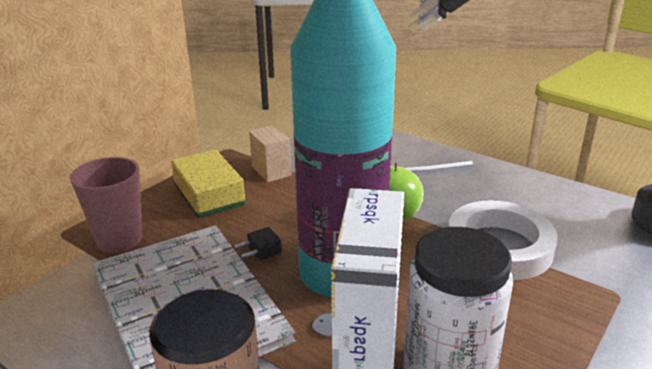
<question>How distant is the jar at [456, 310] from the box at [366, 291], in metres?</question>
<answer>0.097 m</answer>
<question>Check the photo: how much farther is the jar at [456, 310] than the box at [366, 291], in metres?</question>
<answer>0.066 m</answer>
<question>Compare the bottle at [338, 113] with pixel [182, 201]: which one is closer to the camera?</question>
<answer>the bottle at [338, 113]</answer>
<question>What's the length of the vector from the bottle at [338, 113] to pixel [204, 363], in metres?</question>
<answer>0.221 m</answer>
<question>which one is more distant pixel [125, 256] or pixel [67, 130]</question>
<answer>pixel [67, 130]</answer>
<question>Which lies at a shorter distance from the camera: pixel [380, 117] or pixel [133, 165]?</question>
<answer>pixel [380, 117]</answer>
